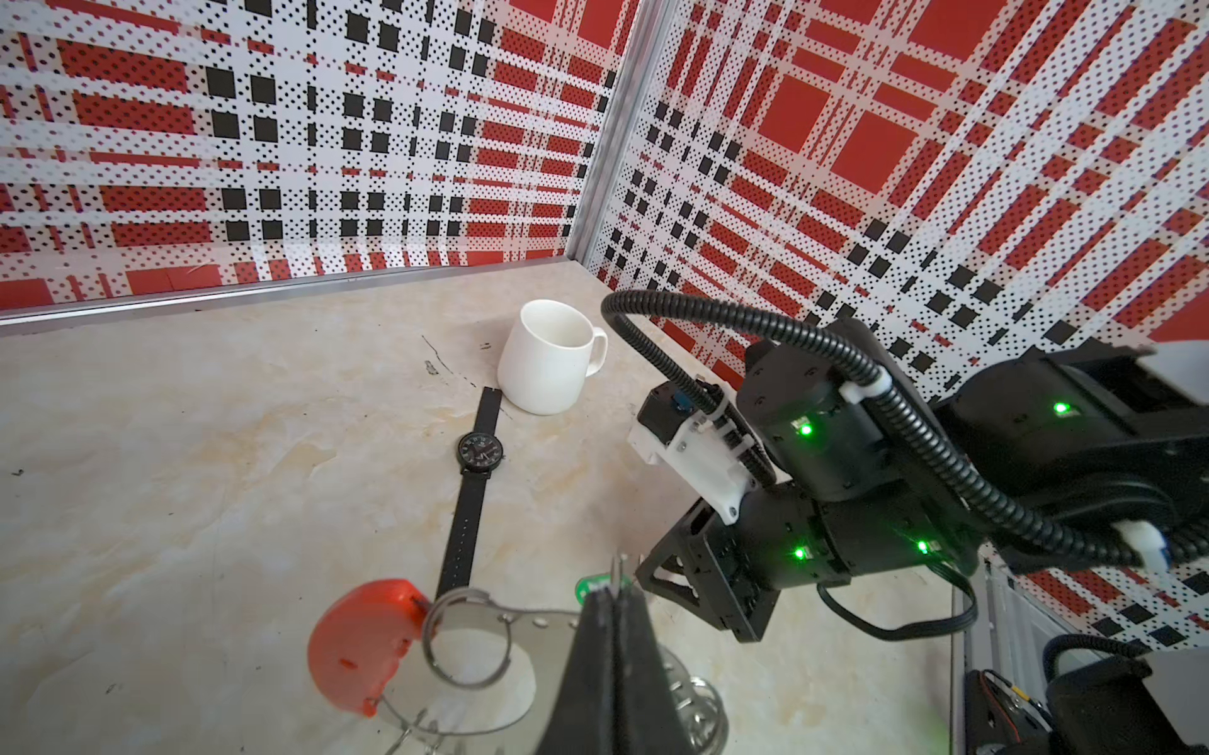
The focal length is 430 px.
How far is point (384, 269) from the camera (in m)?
0.572
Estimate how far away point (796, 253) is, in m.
0.610
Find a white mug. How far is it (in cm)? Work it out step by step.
Location: (548, 360)
Edge pixels: (526, 410), (575, 309)
Size in pixels = √((575 - 526)² + (410 - 309)²) = 112 px
Physical size ≈ 11.7 cm
Depth = focal length · physical size / size in pixels = 430 · 11.7 / 112 = 44.9 cm
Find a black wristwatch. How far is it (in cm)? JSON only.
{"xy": [480, 452], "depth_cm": 38.7}
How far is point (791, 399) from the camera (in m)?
0.193
